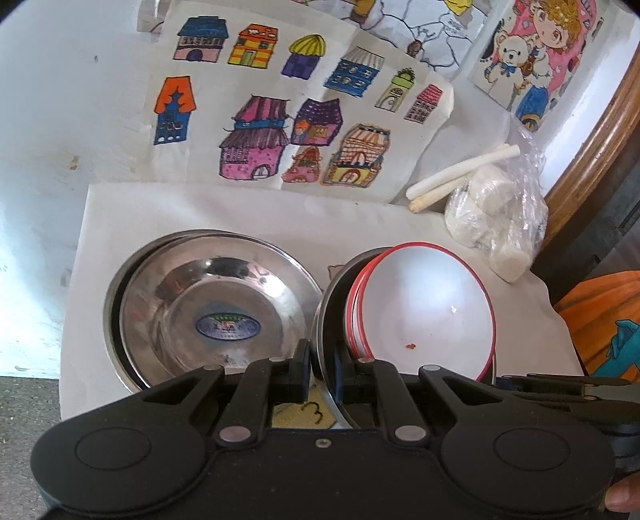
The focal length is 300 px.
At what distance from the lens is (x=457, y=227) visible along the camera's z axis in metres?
0.460

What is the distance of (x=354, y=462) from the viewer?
0.167 feet

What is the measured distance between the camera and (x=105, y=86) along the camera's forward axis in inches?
7.33

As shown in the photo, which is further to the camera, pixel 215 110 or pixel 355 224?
pixel 355 224

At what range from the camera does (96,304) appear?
19.1cm

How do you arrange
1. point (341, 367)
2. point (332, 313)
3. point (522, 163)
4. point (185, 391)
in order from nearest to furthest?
point (185, 391)
point (341, 367)
point (332, 313)
point (522, 163)

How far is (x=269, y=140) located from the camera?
1.044 ft

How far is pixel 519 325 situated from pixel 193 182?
1.666 feet

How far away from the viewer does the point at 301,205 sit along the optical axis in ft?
1.200

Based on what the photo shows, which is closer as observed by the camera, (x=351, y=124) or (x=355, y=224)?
(x=351, y=124)

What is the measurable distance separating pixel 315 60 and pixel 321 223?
0.194 m

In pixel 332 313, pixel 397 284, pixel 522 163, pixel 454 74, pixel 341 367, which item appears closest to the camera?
pixel 341 367

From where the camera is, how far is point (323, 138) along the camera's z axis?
338 mm

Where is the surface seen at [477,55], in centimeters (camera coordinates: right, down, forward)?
(20.8, -29.7, 28.1)

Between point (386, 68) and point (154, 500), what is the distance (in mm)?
386

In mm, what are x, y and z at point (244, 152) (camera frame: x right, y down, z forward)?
(-92, -143, 319)

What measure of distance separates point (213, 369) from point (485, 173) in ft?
1.558

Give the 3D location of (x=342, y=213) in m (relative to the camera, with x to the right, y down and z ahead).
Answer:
(0.025, -0.084, 0.390)

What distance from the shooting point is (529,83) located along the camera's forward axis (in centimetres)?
33.2

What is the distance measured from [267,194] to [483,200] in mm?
329

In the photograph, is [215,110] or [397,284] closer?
[397,284]

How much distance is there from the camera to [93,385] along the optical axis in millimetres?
154

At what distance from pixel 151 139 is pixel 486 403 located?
0.348 m
